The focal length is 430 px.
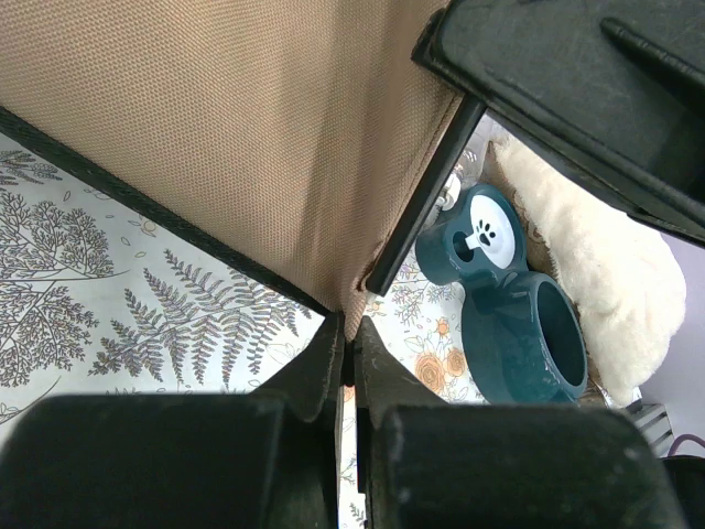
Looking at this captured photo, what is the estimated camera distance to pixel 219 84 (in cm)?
10.5

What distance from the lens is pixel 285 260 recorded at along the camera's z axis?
0.411ft

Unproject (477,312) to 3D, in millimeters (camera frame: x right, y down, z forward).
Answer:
(133, 47, 463)

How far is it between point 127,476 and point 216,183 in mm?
92

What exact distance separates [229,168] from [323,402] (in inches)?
2.69

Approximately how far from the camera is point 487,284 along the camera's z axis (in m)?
0.463

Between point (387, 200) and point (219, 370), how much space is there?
22.3 centimetres

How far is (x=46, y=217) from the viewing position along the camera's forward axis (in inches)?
9.88

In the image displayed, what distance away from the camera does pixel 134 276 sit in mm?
273

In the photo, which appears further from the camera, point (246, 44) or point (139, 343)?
point (139, 343)

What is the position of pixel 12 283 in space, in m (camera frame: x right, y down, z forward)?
(-0.187, 0.008, 0.233)

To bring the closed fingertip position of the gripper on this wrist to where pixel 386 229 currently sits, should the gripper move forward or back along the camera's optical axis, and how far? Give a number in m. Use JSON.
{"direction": "back", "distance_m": 0.039}

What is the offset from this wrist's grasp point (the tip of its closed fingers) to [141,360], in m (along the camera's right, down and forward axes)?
(-0.129, 0.037, 0.113)

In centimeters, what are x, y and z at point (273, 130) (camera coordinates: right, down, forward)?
(-2.1, -3.7, 11.4)

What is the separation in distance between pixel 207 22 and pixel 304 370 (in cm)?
8.5

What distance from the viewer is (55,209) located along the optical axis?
255 millimetres

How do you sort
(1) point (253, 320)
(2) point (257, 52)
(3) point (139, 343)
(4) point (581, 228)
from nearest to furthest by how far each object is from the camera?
(2) point (257, 52)
(3) point (139, 343)
(1) point (253, 320)
(4) point (581, 228)

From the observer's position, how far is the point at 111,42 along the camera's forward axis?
0.094 meters

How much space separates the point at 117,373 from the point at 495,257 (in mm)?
396

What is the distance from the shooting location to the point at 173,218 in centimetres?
11.5

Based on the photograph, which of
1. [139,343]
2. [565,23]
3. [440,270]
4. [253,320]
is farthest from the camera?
[440,270]

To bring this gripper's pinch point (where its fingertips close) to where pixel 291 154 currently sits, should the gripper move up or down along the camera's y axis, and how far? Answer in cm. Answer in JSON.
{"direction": "up", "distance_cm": 5.0}

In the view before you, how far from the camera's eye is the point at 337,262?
0.411 ft

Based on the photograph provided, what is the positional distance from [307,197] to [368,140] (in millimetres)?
23

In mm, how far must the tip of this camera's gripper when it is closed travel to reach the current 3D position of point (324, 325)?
20

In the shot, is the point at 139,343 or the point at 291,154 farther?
the point at 139,343

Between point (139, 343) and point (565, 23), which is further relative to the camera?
point (139, 343)
